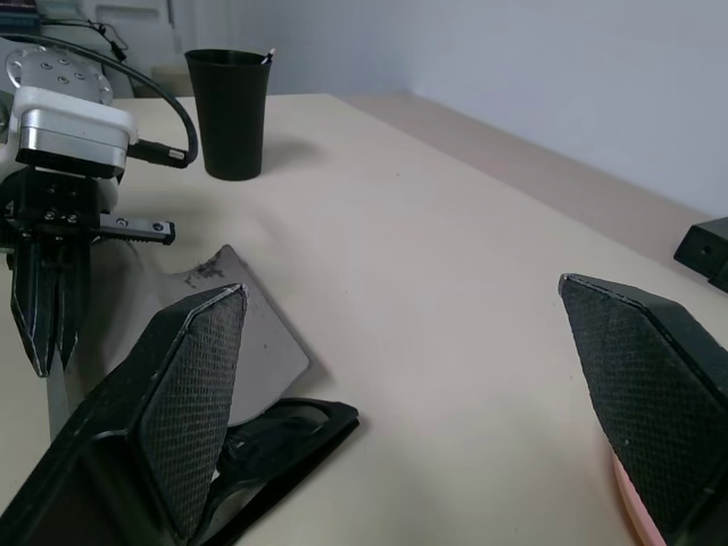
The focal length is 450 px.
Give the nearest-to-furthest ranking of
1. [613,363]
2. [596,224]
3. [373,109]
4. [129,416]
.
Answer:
[129,416] → [613,363] → [596,224] → [373,109]

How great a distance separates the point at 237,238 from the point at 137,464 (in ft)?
1.072

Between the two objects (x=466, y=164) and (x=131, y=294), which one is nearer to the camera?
(x=131, y=294)

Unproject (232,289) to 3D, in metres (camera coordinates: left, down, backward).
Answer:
(0.027, 0.004, -0.094)

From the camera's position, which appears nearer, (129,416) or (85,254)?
(129,416)

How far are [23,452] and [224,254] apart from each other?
0.598 ft

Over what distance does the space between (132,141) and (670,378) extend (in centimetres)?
28.4

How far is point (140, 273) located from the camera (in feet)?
1.029

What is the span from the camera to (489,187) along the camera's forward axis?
1.764ft

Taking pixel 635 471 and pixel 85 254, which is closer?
pixel 635 471

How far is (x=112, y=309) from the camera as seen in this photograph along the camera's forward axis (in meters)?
0.278

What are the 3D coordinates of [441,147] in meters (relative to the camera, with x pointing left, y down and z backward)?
(-0.120, -0.181, -0.653)

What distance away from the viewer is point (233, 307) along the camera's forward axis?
0.307ft

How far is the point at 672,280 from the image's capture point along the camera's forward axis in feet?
1.309

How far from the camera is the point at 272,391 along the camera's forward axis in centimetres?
24.6

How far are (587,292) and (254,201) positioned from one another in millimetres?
381

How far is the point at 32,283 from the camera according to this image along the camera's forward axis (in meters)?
0.233

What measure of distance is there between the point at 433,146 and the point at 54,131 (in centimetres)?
50.5

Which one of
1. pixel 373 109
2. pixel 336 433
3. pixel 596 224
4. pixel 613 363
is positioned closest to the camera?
pixel 613 363

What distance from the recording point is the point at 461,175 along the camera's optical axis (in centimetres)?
55.6

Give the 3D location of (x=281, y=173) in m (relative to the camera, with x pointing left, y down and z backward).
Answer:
(0.086, -0.109, -0.498)

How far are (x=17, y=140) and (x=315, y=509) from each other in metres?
0.242

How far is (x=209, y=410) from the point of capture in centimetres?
7.7
